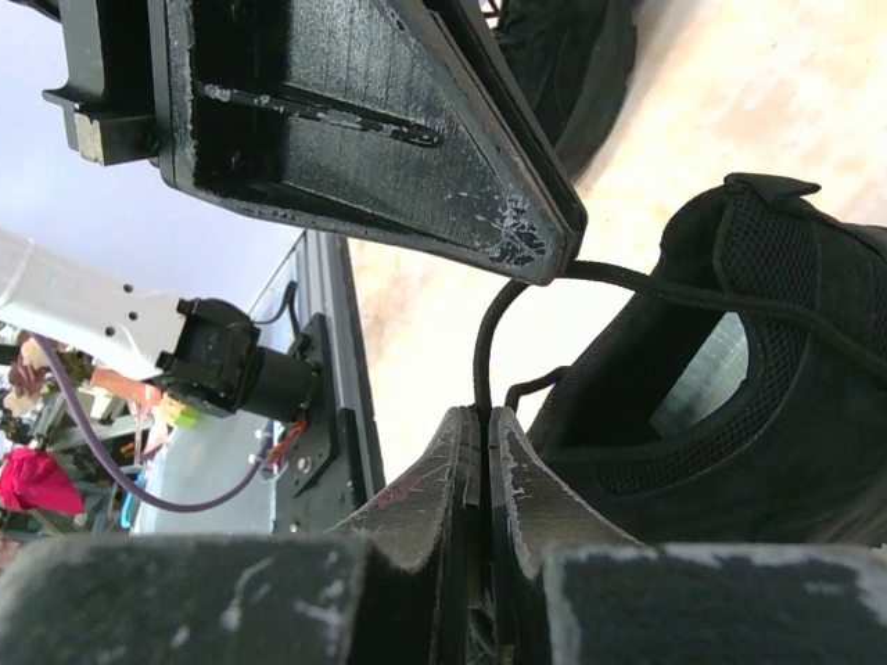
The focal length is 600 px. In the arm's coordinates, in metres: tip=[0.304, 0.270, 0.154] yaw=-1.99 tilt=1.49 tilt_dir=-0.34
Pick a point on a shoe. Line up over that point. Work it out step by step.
Shoe: at (563, 38)
Where the gripper would land: (588, 463)
Offset right in the picture ≈ -0.018 m
Offset up in the picture ≈ 0.291 m
Picture right, in the arm's axes = (cos(yaw), sin(yaw)) = (cos(-1.99), sin(-1.99)) = (-0.407, -0.913)
Picture up, in the arm's axes = (-sin(yaw), cos(yaw)) = (0.913, -0.407)
Move = offset right * picture right + offset up * picture up = -0.018 * (-0.407, -0.913) + 0.291 * (0.913, -0.407) = (0.273, -0.102) m
Target = tip + move = (0.304, 0.270) + (0.273, -0.102) = (0.577, 0.168) m
Distance to move = sqrt(0.273^2 + (-0.102)^2) = 0.291 m
Lined up before moving (within 0.02 m)? 0.291 >= 0.02, so no
